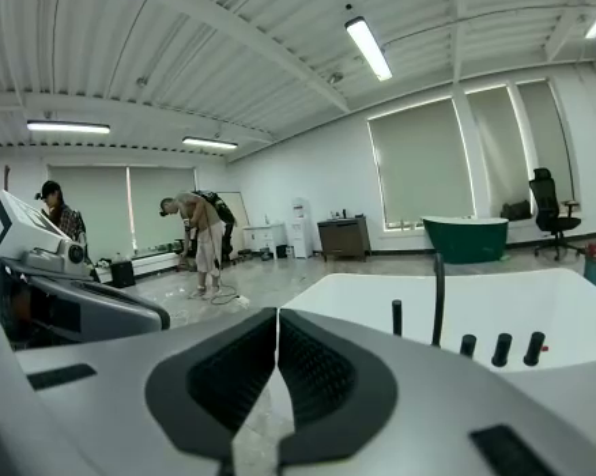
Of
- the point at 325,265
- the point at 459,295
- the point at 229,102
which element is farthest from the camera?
the point at 325,265

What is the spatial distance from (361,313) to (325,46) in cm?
274.1

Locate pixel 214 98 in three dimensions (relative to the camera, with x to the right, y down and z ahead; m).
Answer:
(-1.234, -2.070, 2.444)

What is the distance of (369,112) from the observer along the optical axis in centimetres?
333.6

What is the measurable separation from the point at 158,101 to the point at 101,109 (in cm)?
85.3

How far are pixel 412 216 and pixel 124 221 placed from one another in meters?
5.917

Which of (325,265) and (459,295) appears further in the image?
(325,265)

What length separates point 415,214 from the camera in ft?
11.287

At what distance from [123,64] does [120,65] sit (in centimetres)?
4.0

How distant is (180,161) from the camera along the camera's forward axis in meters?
4.316

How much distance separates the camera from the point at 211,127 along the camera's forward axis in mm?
3101

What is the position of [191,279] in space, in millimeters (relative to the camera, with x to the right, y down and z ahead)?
(-1994, 836, 3564)

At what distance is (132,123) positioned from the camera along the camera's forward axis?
2443 millimetres

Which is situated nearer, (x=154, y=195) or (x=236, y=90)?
(x=236, y=90)

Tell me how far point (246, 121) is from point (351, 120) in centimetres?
206.9

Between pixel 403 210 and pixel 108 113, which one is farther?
pixel 403 210

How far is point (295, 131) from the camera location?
3953 mm

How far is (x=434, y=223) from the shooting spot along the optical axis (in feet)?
8.896

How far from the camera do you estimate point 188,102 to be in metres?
2.359

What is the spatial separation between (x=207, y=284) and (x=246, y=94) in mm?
3088

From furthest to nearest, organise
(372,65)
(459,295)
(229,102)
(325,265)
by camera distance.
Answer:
(325,265), (229,102), (372,65), (459,295)

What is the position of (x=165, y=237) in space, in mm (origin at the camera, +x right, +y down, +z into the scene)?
(-3161, 64, 4312)

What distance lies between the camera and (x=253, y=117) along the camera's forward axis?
3.342 metres
